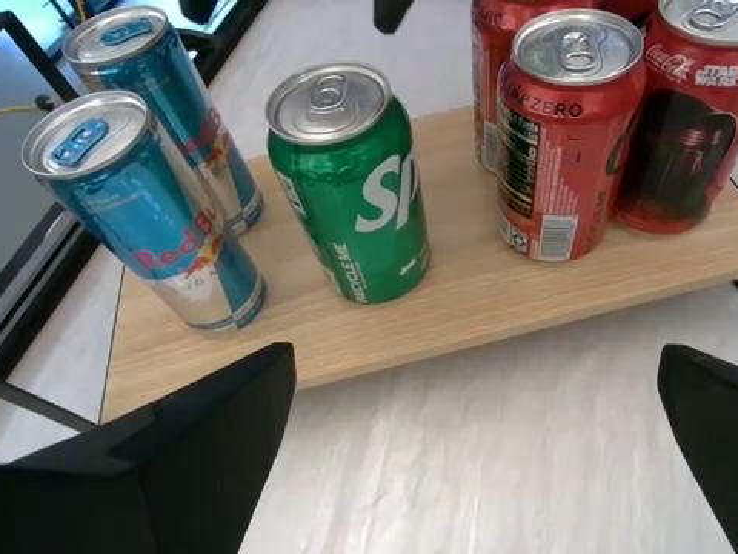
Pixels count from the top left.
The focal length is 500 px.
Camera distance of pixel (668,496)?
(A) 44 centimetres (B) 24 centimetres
(B)
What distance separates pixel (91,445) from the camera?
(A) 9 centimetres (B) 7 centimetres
(B)
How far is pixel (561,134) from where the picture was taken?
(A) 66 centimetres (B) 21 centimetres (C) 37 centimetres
(B)
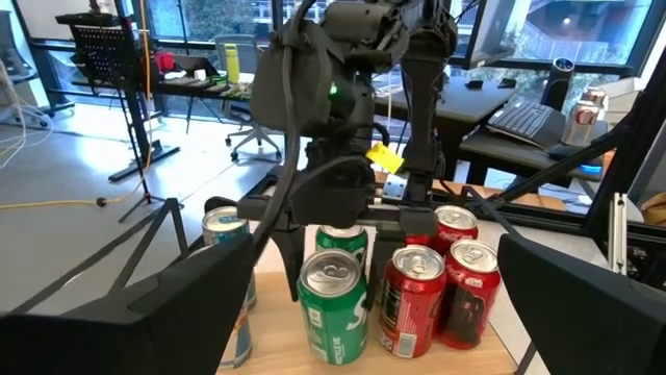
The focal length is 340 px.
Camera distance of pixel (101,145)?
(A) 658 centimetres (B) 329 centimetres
(B)
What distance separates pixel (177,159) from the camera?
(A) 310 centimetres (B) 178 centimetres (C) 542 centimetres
(A)
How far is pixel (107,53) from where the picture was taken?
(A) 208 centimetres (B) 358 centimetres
(A)
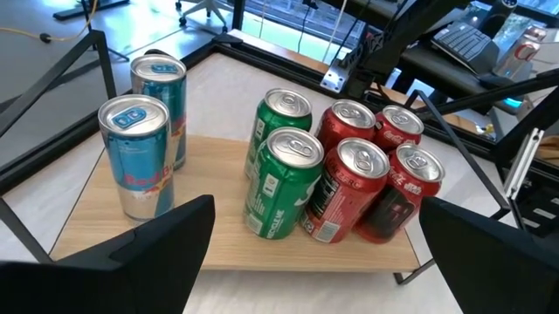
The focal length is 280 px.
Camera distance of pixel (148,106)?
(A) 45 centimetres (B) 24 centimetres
(B)
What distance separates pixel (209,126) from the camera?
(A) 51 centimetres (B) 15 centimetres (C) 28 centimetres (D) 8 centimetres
(A)
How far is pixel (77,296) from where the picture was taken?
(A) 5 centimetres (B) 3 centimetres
(A)
